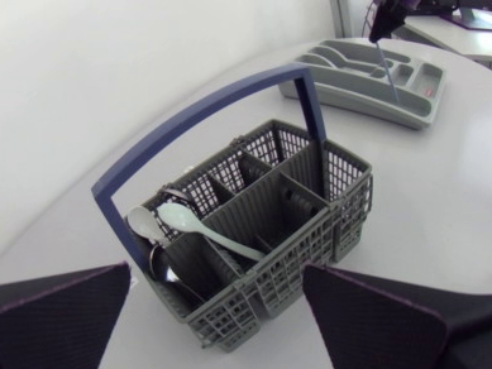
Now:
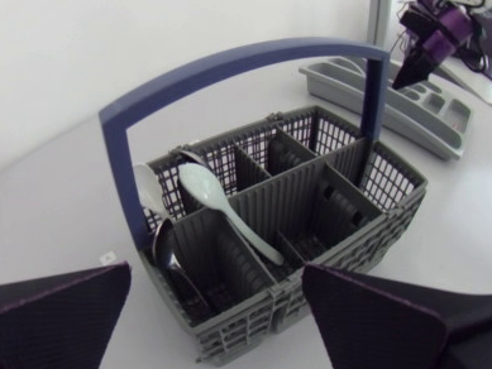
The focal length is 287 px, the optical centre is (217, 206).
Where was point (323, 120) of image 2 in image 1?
[281, 131]
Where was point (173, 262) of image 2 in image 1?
[171, 275]
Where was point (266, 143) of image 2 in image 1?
[235, 164]
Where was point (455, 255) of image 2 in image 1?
[435, 220]
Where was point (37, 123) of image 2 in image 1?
[49, 179]
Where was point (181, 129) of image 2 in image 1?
[175, 159]
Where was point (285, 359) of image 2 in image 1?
[282, 338]
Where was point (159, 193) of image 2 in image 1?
[157, 226]
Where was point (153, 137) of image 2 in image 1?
[152, 171]
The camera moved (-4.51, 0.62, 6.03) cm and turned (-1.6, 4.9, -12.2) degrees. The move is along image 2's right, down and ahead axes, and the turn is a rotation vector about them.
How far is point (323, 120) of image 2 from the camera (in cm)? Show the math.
Match in image 1: (281, 131)
Lens distortion: too large to triangulate
Estimated depth ≈ 28.6 cm
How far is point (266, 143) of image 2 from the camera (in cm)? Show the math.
Match in image 1: (235, 164)
Lens distortion: small
With the camera's turn undone = (235, 164) rotated by (1.6, -4.9, 12.2) degrees = (220, 158)
Disparity in x = 220 - 266 = -46 px
Pixels from centre = 220 - 217 = 3 px
Depth = (focal length · move right - pixels from centre · move ahead) / disparity = (287 · (-4.51) - 3 · 6.03) / (-46) = (-1294.37 - 18.09) / (-46) = -1312.46 / (-46) = 28.5 cm
